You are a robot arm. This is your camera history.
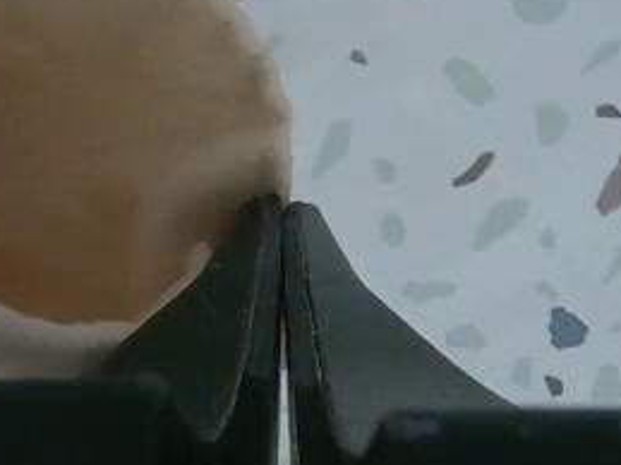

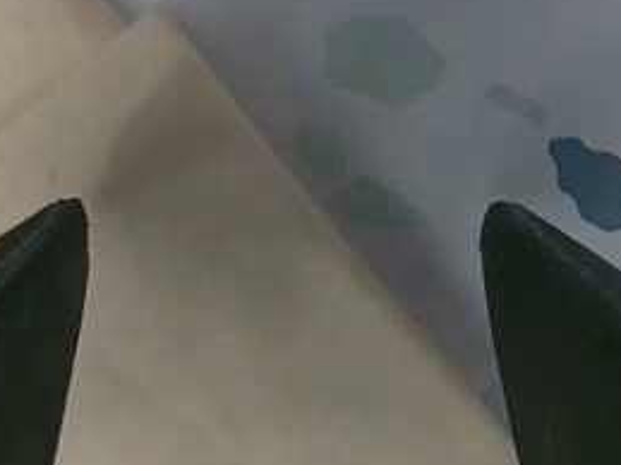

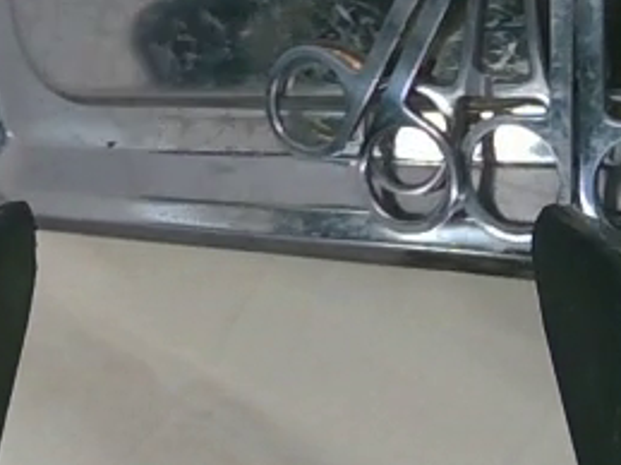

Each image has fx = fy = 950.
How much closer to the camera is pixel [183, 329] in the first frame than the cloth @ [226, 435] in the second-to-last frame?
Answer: 0.095m.
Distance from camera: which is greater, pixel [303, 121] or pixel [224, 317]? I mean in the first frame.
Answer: Pixel [303, 121].
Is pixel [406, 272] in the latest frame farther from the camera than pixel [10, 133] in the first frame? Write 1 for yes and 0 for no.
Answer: 1
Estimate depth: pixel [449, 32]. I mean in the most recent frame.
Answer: 0.207m.
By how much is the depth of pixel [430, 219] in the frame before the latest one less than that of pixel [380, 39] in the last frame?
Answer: 0.052m.
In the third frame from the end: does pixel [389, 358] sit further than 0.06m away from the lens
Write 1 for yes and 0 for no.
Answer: 1
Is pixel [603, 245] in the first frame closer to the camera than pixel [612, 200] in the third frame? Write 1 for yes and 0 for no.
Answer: 0
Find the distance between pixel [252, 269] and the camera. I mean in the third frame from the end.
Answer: 0.113m.
